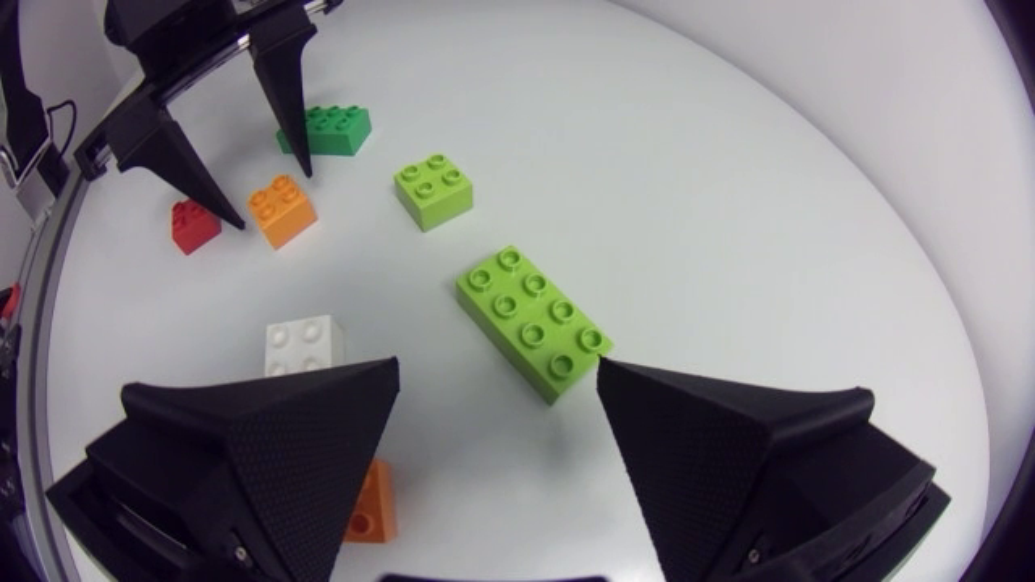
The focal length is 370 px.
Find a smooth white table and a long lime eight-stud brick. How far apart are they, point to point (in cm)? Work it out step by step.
Smooth white table: at (728, 194), depth ≈ 22.5 cm
Long lime eight-stud brick: at (534, 320), depth ≈ 14.5 cm
Gap in the image plane ≈ 16.6 cm
Depth gap = 22.5 − 14.5 = 8.0 cm
Total distance = √(gap in the image plane² + depth gap²) = √(16.6² + 8.0²) = 18.4 cm
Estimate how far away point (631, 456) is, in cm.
9.2
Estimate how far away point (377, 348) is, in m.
0.15
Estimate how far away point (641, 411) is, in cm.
8.8
